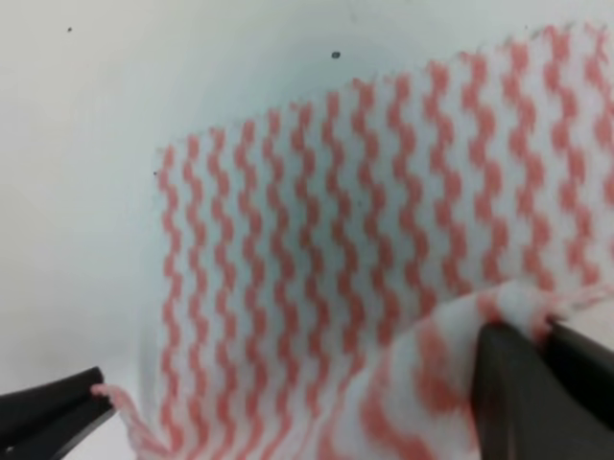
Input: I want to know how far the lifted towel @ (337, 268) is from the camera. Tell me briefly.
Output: Around 9.0 inches.
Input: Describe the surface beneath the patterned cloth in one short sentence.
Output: It is a plain, pale surface with a few small dark specks.
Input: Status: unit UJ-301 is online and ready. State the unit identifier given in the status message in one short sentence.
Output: The unit identifier is UJ-301.
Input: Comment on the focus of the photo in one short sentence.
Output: The image is soft, with the raised part of the cloth near the camera noticeably blurry.
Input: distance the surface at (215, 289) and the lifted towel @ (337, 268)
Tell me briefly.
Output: Close to 2.2 inches.
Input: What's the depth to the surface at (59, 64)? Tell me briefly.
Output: About 12.8 inches from the camera.
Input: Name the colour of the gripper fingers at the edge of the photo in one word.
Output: Black
